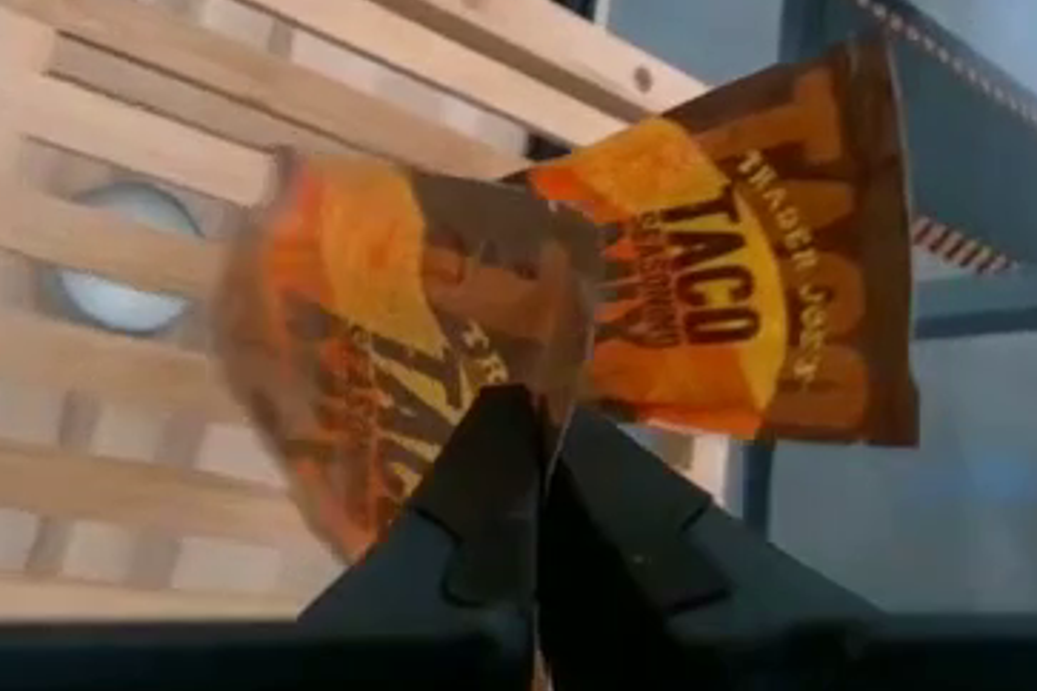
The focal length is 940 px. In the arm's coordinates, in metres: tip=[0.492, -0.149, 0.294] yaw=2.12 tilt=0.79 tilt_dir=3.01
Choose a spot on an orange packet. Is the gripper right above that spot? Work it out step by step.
Orange packet: pixel (392, 352)
Spot straight below the gripper: (372, 446)
Error right in the image: about -0.003 m
Error up in the image: about 0.012 m
Image right, in the arm's axes = (cos(yaw), sin(yaw)) = (cos(2.12), sin(2.12)) = (-0.522, 0.853)
Image up, in the arm's axes = (-sin(yaw), cos(yaw)) = (-0.853, -0.522)
Move = error right * image right + error up * image up = -0.003 * (-0.522, 0.853) + 0.012 * (-0.853, -0.522) = (-0.009, -0.009) m
Target = tip + move = (0.492, -0.149) + (-0.009, -0.009) = (0.483, -0.158) m
Length of the move = sqrt((-0.009)^2 + (-0.009)^2) = 0.013 m
Lined up (within 0.02 m)? 0.013 < 0.02, so yes
